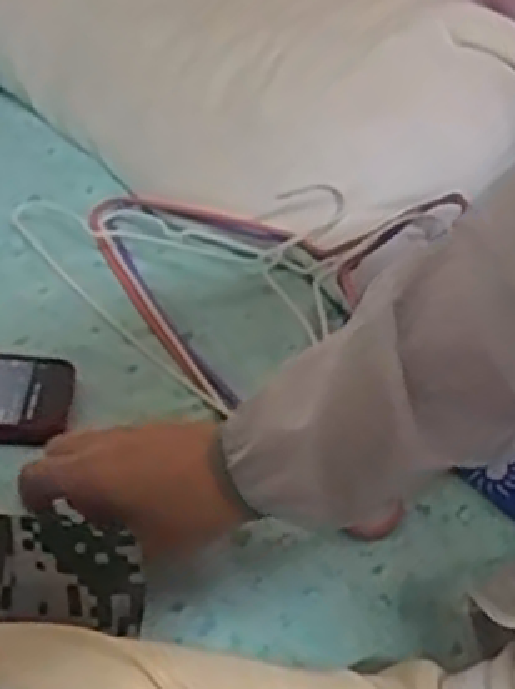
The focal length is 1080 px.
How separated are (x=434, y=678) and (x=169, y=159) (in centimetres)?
55.2

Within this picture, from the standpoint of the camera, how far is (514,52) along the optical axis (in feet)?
3.05

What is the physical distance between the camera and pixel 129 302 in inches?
31.24

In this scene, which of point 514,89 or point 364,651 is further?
point 514,89

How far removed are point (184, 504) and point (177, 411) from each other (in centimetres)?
18.9

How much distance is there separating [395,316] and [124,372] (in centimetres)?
31.3

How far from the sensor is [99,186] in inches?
36.95

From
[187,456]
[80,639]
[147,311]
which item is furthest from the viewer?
[147,311]

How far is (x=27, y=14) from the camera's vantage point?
1031 mm

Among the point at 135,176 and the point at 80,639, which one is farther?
the point at 135,176

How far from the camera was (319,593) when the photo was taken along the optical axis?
563mm

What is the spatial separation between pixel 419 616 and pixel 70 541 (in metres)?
0.20

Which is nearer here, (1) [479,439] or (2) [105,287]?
(1) [479,439]

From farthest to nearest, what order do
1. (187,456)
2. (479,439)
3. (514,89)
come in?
(514,89) > (187,456) > (479,439)

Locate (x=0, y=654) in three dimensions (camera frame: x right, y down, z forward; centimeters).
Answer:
(-8.7, 10.6, 36.5)

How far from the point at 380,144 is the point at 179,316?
0.21 meters

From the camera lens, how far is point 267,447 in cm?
46.8

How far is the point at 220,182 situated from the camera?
0.85 metres

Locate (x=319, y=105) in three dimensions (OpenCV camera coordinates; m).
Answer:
(0.049, -0.184, 0.857)

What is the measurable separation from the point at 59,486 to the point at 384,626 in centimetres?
18.1

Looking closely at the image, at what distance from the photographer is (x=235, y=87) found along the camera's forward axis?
0.88 metres

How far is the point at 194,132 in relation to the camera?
2.872ft

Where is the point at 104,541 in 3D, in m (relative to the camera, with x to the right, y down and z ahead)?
(-0.064, 0.082, 0.449)
